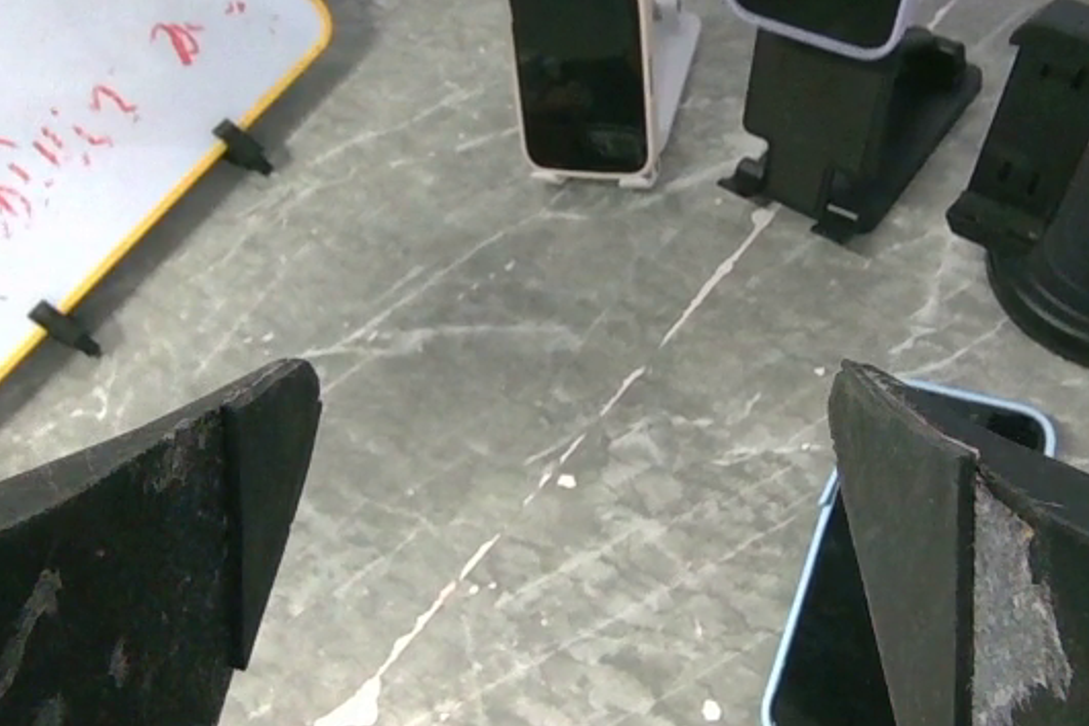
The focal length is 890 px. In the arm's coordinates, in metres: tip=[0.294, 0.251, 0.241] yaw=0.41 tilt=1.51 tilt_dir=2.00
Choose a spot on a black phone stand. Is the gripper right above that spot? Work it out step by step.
Black phone stand: at (854, 119)
Going straight down, the gripper lands at: (758, 679)
Offset right in the picture: about 0.070 m
Offset up in the picture: about 0.209 m
Picture right, in the arm's axes = (cos(yaw), sin(yaw)) = (cos(0.41), sin(0.41)) = (0.917, 0.399)
Picture up, in the arm's axes = (-sin(yaw), cos(yaw)) = (-0.399, 0.917)
Move = offset right * picture right + offset up * picture up = 0.070 * (0.917, 0.399) + 0.209 * (-0.399, 0.917) = (-0.019, 0.220) m
Goal = tip + move = (0.294, 0.251) + (-0.019, 0.220) = (0.275, 0.471) m
Length of the move = sqrt((-0.019)^2 + 0.220^2) = 0.221 m
Lined up (within 0.02 m)? 0.221 >= 0.02, so no
